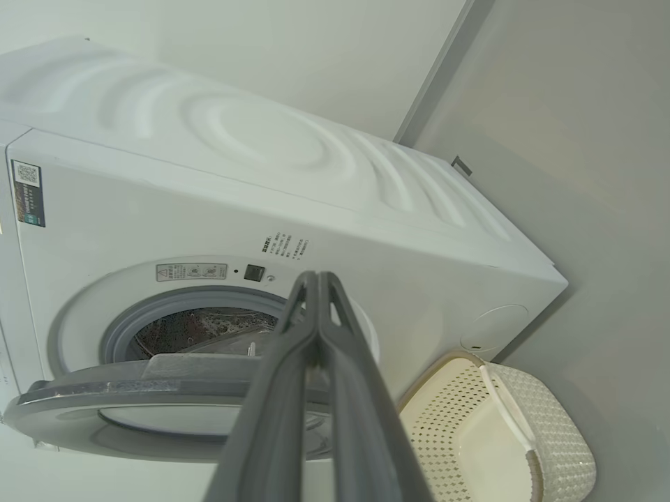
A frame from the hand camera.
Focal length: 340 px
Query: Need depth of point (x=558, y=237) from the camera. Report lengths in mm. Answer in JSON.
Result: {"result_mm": 565}
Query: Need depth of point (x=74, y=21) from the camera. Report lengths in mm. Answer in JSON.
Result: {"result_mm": 662}
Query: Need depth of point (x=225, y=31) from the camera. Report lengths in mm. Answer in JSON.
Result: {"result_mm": 731}
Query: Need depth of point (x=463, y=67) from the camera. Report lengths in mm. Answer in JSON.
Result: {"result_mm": 903}
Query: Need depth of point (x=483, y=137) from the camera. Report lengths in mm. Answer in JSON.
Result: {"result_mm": 774}
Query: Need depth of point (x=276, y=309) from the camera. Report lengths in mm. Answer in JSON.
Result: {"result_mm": 442}
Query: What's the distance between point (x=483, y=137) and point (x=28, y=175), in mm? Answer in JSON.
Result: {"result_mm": 780}
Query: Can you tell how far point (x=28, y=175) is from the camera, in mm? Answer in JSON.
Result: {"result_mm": 271}
